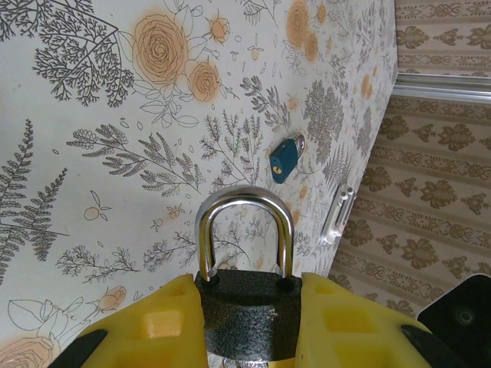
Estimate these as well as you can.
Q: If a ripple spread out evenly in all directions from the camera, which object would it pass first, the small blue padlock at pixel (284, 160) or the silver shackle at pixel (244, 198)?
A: the silver shackle
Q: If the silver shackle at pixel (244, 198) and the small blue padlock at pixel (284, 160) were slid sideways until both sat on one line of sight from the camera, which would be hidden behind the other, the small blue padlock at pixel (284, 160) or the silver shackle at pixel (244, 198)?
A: the small blue padlock
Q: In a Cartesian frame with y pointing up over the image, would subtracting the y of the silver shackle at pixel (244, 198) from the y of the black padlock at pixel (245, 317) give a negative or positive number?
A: negative
